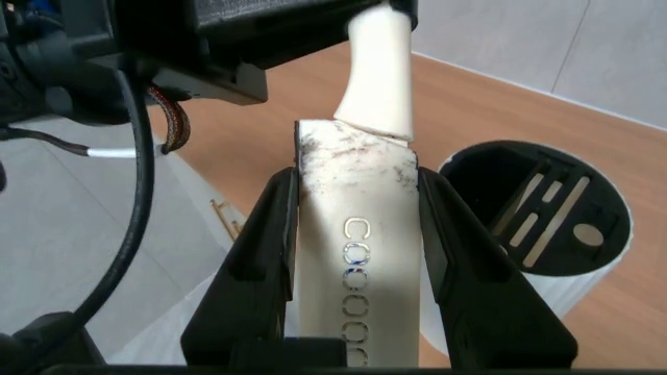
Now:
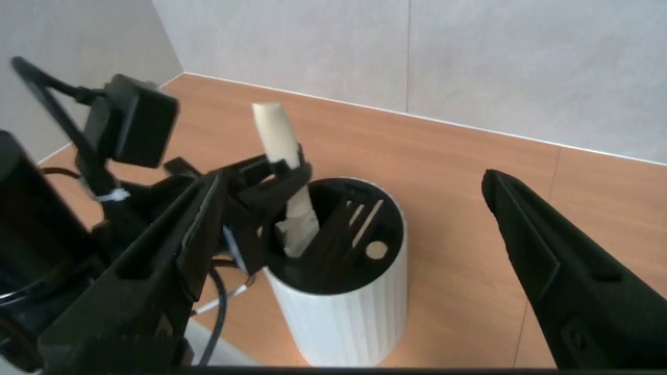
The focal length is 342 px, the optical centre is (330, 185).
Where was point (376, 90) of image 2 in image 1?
[519, 59]
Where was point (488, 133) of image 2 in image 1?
[657, 129]
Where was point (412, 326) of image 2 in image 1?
hidden
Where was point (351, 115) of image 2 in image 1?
[480, 84]
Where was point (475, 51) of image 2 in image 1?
out of view
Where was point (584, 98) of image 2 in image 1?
out of view
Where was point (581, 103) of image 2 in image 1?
out of view
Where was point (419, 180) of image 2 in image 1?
hidden
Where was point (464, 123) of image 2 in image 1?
[627, 112]
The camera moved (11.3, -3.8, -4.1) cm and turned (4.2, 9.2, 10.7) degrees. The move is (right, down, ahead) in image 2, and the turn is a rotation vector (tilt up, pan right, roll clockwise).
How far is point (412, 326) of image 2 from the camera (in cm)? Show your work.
In image 1: hidden, so can't triangulate
Estimated depth: about 46.2 cm
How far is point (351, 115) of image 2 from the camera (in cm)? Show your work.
In image 1: (480, 84)
Lens distortion: small
Without the rotation = (480, 84) rotated by (-4.2, -9.2, -10.7) degrees = (399, 96)
Parallax in x = 399 - 351 = 48 px
Pixels from centre = 399 - 330 = 69 px
Depth = (focal length * move right - pixels from centre * move ahead) / parallax = (342 * 11.3 - 69 * (-4.1)) / 48 = (3864.6 - (-282.9)) / 48 = 4147.5 / 48 = 86.4 cm
